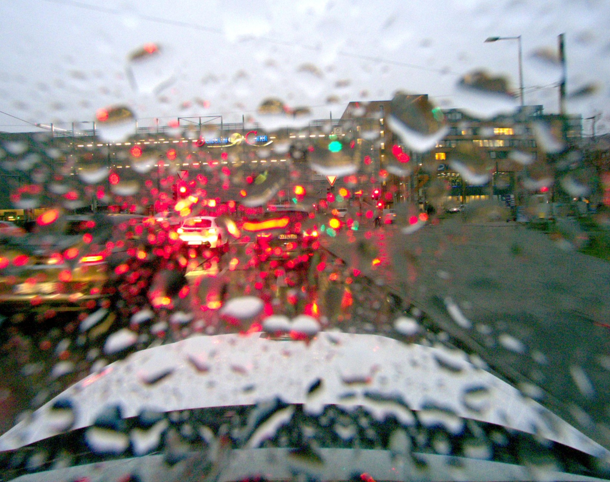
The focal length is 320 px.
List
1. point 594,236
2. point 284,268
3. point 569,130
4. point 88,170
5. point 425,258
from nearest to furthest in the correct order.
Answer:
point 284,268 < point 425,258 < point 594,236 < point 569,130 < point 88,170

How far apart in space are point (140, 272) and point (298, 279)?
421 cm

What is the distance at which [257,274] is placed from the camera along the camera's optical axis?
8.22 meters

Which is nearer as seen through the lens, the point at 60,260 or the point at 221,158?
the point at 60,260

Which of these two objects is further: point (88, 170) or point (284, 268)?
point (88, 170)

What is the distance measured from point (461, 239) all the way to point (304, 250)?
311 inches

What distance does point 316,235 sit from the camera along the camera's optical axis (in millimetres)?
8586

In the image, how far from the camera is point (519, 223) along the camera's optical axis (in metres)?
17.9

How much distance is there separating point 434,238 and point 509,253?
5.06 meters

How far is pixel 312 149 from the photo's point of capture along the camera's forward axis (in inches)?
829

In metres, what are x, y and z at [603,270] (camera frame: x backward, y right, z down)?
(-6.84, 5.87, 0.55)

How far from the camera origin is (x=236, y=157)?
75.4 meters

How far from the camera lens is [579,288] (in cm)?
568

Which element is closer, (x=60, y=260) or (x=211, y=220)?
(x=60, y=260)

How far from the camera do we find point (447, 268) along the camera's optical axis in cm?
773

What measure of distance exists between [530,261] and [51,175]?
3692 inches

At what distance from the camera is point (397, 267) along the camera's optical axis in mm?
8271

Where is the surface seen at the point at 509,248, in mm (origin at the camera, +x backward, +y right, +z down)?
(-10174, 6144, 182)

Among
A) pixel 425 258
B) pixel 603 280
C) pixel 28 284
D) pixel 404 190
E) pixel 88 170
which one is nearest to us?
pixel 28 284

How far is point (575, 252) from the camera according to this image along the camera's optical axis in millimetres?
9066

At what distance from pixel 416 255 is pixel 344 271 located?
2.84 metres

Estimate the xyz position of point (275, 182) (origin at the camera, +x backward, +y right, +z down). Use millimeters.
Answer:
(-74803, -7403, -14067)

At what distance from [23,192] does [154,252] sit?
38.1 m
